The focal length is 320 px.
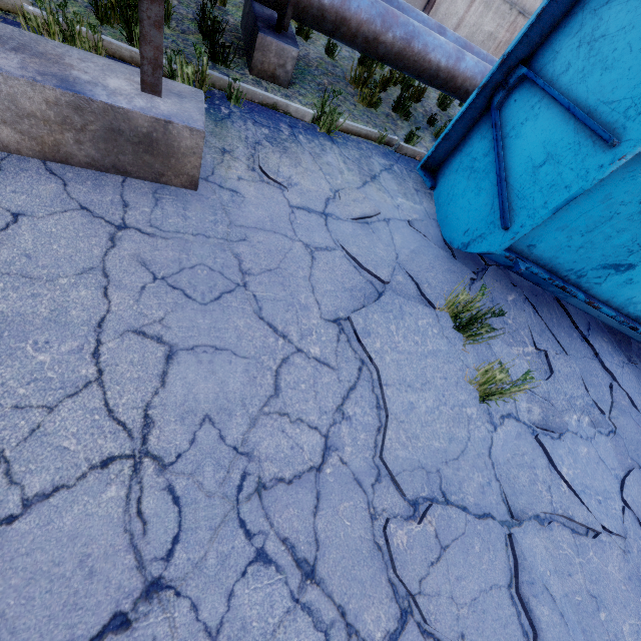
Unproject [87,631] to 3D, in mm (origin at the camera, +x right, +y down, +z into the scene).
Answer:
(-993, 1327, 1367)

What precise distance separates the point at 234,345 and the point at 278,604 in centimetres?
151

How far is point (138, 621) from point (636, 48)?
4951 millimetres

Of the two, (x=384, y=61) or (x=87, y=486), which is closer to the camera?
(x=87, y=486)

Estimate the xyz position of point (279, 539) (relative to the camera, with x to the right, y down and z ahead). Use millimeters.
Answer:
(-231, 1244, 1821)

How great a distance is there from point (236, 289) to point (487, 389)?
2.46 meters

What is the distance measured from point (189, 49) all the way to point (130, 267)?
3.69m

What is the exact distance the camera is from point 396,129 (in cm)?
567

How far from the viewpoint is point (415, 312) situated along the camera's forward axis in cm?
320

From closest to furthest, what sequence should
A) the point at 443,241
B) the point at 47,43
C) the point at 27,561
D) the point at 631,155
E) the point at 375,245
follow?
the point at 27,561 < the point at 47,43 < the point at 631,155 < the point at 375,245 < the point at 443,241

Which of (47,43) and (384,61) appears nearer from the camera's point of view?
(47,43)

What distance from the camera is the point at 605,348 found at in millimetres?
4566

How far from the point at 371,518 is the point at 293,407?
869 millimetres

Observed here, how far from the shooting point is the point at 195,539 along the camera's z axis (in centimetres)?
167

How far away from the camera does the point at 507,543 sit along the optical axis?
2.40 m

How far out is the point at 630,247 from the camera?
3084 mm

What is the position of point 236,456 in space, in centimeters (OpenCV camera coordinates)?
(-51, 83, 195)

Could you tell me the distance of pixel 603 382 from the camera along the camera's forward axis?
4.08 metres

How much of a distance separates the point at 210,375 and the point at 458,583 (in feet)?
6.87

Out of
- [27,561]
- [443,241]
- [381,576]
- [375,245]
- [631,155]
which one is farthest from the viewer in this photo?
[443,241]

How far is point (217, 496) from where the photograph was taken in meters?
1.80

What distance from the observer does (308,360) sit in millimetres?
2506
